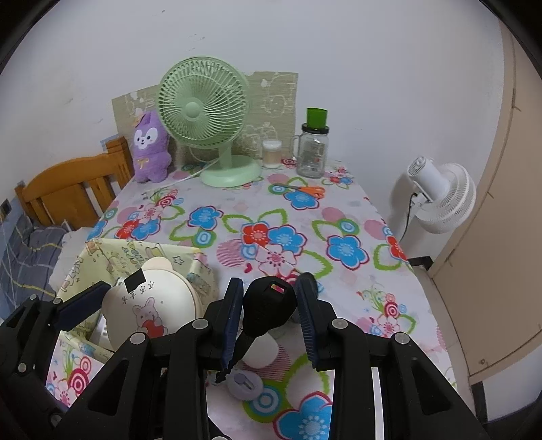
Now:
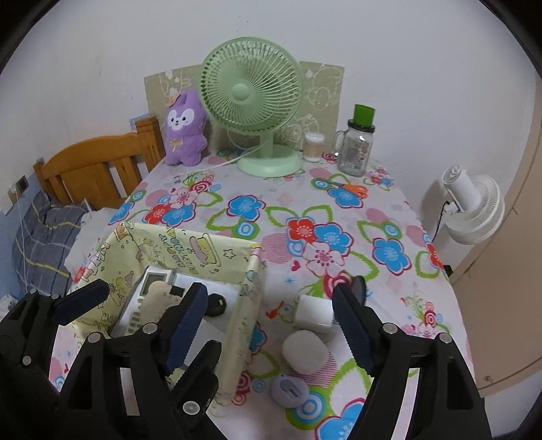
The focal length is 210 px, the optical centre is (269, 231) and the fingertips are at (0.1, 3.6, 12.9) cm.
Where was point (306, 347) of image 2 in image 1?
[257, 343]
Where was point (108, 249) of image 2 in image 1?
[82, 262]
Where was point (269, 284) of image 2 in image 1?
[223, 286]
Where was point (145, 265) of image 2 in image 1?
[115, 277]
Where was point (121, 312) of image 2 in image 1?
[97, 319]
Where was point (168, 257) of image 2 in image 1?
[133, 267]
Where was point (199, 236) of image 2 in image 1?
[153, 246]
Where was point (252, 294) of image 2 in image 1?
[196, 294]
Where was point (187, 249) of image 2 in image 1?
[145, 259]
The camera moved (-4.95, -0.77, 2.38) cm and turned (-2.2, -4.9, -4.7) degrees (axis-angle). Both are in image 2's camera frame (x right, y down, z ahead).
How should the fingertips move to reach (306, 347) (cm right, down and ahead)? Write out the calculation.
Same point in image 1: (257, 343)
Lens distortion: too large to triangulate
Depth: about 20.9 cm
Right of the camera: about 4.2 cm
Down from the camera: about 13.2 cm
Offset = (right, down, depth) - fingertips = (4.2, 13.2, 20.9) - (0.1, 3.6, 12.9) = (4.1, 9.6, 8.0) cm
Would the fingertips close on that exact spot? no
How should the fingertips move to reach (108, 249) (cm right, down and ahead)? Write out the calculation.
Same point in image 1: (82, 262)
Lens distortion: too large to triangulate
Depth: about 21.1 cm
Right of the camera: about -20.7 cm
Down from the camera: about 2.3 cm
Offset = (right, down, depth) - fingertips = (-20.7, 2.3, 21.1) - (0.1, 3.6, 12.9) = (-20.8, -1.3, 8.2) cm
Would the fingertips close on that exact spot? no
